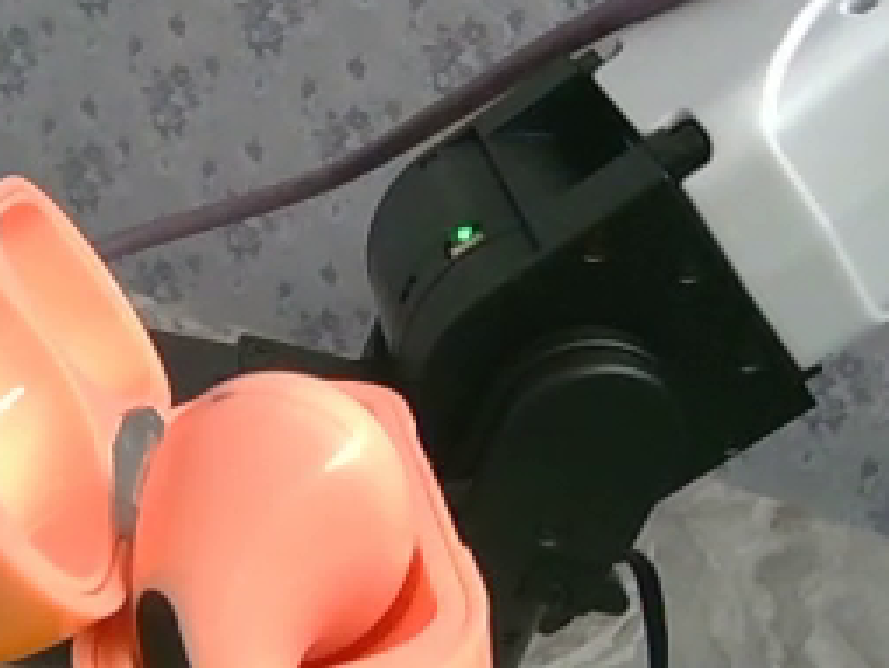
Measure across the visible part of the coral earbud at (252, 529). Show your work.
Physical size ≈ 1.4 cm
Opposite edges: (133, 545), (410, 509)
Size in pixels = √((410 - 133)² + (545 - 509)²) = 279 px
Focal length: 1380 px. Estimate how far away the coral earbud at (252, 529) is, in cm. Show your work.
Distance from the camera = focal length × physical size / size in pixels = 1380 × 1.4 / 279 = 6.9 cm
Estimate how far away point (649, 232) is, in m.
0.222
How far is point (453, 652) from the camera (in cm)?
6.4
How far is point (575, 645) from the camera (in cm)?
56.3
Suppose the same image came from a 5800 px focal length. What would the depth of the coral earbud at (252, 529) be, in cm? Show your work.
Distance from the camera = focal length × physical size / size in pixels = 5800 × 1.4 / 279 = 29.1 cm
